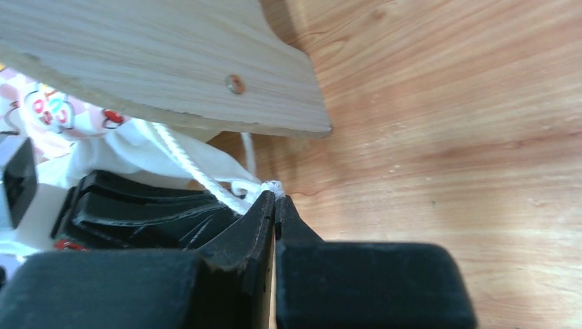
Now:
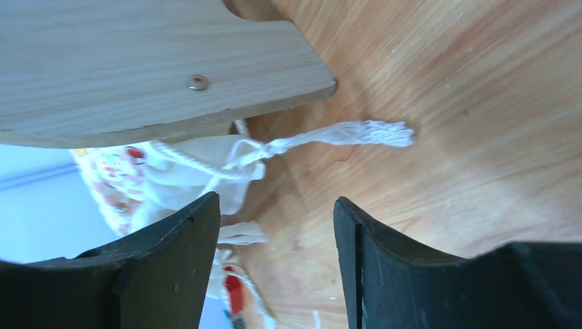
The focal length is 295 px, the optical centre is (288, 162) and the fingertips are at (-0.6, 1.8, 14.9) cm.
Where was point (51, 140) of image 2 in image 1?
[79, 89]
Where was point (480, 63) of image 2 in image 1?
[459, 174]
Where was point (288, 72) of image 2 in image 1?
[302, 105]
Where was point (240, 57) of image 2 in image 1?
[269, 73]
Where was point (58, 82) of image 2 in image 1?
[101, 21]
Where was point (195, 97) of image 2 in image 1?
[230, 99]
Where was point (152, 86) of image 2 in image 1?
[195, 69]
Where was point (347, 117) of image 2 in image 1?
[329, 162]
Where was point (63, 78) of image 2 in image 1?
[107, 18]
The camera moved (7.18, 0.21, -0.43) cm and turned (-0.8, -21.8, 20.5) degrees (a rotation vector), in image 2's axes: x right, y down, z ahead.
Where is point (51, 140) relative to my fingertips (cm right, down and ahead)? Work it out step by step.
In image 1: (79, 89)
Lens distortion: small
With the camera's turn undone = (79, 89) rotated by (0.8, 21.8, -20.5) degrees = (205, 144)
Shift in x = 205 - 51 = 154 px
Pixels from centre = 205 - 288 = -83 px
Depth = (focal length · move right - pixels from centre · move ahead) / shift = (295 · 7.18 - (-83) · (-0.43)) / 154 = (2118.1 - 35.69) / 154 = 2082.41 / 154 = 13.5 cm
Right of the camera ≈ -11.0 cm
Down from the camera ≈ -1.0 cm
Offset = (right, down, depth) - fingertips = (-11.0, -1.0, 13.5) - (-0.6, 1.8, 14.9) = (-10.4, -2.8, -1.4) cm
Would closing now pinch that exact spot? no
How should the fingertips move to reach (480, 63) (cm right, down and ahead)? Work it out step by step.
In image 1: (459, 174)
Lens distortion: small
With the camera's turn undone = (459, 174) rotated by (0.8, 21.8, -20.5) degrees = (650, 64)
Shift in x = 650 - 480 = 170 px
Pixels from centre = 650 - 288 = 362 px
Depth = (focal length · move right - pixels from centre · move ahead) / shift = (295 · 7.18 - 362 · (-0.43)) / 170 = (2118.1 - (-155.66)) / 170 = 2273.76 / 170 = 13.4 cm
Right of the camera = (x - centre x) · depth / focal length = (480 - 288) · 13.4 / 295 = 8.7 cm
Down from the camera = (y - centre y) · depth / focal length = (63 - 162) · 13.4 / 295 = -4.5 cm
Offset = (right, down, depth) - fingertips = (8.7, -4.5, 13.4) - (-0.6, 1.8, 14.9) = (9.3, -6.3, -1.5) cm
Would closing now pinch that exact spot? no
